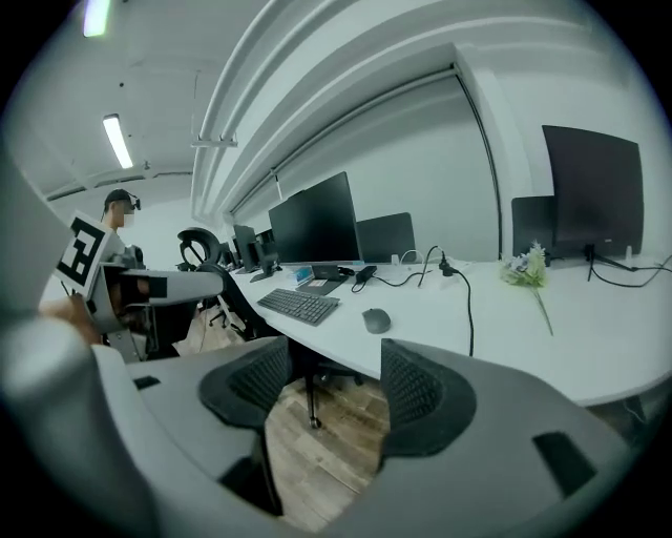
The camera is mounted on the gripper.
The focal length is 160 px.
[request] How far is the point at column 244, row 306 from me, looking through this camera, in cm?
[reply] 49 centimetres
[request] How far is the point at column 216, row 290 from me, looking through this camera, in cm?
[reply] 14 centimetres
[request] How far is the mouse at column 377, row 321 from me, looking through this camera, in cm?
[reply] 37 centimetres
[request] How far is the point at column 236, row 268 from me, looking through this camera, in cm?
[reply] 202 centimetres
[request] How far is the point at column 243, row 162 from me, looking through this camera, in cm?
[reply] 143 centimetres
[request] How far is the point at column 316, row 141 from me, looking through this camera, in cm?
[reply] 108 centimetres
